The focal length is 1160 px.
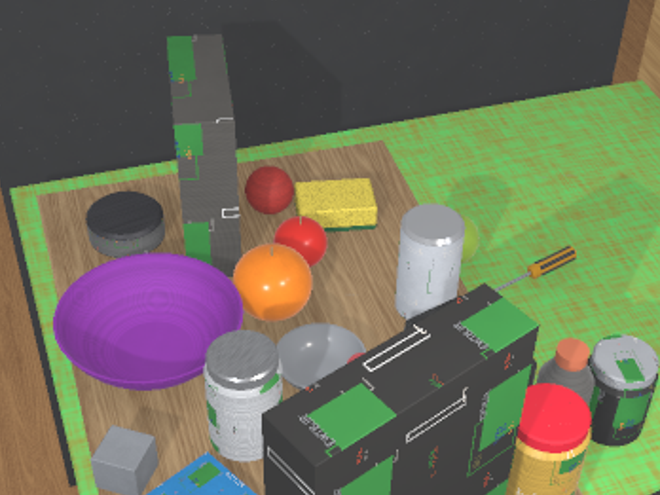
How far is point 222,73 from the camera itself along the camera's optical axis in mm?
1222

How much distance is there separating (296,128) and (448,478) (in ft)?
2.790

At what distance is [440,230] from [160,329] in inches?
12.31

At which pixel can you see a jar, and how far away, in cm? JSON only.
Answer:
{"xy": [241, 391], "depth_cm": 103.3}

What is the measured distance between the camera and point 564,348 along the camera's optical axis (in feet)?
3.412

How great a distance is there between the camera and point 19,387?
2.099m

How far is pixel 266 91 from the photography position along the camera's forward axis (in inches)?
61.20

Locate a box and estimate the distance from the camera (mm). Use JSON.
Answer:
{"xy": [205, 150], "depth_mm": 1177}

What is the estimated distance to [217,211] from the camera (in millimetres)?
1230

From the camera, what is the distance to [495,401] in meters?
0.818

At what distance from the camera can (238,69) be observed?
4.981ft

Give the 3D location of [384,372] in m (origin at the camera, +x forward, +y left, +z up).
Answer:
(0.760, -0.036, -0.083)

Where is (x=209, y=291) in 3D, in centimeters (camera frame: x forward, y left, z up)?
(123.0, 12.7, -4.6)

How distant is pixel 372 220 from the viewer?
135.1 centimetres

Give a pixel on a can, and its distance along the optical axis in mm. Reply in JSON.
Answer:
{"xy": [427, 258], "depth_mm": 1174}
